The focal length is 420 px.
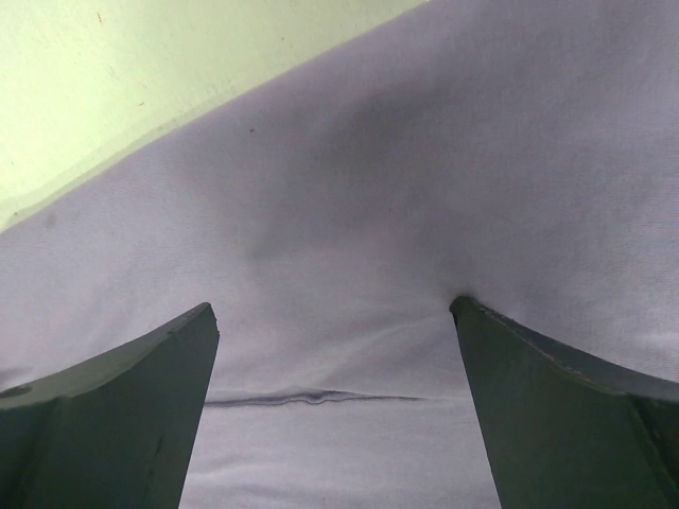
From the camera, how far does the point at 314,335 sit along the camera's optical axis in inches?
7.24

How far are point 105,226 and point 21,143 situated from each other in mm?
52

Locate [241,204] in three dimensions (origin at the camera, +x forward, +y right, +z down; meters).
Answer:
(0.164, -0.039, -0.022)

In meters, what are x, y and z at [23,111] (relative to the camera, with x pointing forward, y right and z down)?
(0.181, -0.140, -0.065)

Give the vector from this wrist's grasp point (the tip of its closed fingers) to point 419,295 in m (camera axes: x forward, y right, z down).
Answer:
(0.006, 0.031, -0.004)

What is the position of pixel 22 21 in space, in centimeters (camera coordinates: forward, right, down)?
(15.9, -12.3, -9.2)

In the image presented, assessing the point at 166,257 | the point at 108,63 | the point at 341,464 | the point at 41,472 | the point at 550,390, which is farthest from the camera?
the point at 341,464

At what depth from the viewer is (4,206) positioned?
0.22 m

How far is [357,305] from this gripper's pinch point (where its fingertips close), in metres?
0.02

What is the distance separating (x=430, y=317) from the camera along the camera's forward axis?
0.16 metres

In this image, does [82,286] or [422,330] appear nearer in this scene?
[422,330]

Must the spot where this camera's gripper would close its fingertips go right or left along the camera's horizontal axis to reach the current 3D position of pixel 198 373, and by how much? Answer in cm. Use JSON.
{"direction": "left", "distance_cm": 4.3}

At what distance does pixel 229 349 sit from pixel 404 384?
0.291 feet

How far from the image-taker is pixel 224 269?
183mm

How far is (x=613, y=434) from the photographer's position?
0.07m

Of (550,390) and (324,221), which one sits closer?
(550,390)

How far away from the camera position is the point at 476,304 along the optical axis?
0.14 m

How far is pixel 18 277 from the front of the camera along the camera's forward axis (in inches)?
9.57

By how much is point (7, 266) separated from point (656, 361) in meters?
0.32

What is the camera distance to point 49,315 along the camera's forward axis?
251 millimetres

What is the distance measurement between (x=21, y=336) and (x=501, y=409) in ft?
1.00

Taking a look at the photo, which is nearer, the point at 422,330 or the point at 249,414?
the point at 422,330

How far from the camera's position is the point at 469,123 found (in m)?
0.12

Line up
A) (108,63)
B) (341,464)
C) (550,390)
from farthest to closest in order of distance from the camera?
(341,464) > (108,63) > (550,390)

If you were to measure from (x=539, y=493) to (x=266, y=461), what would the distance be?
192 millimetres

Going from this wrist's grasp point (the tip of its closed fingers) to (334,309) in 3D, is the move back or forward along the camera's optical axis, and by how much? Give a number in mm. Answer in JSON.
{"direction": "forward", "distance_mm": 23}

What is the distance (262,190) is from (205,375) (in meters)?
0.07
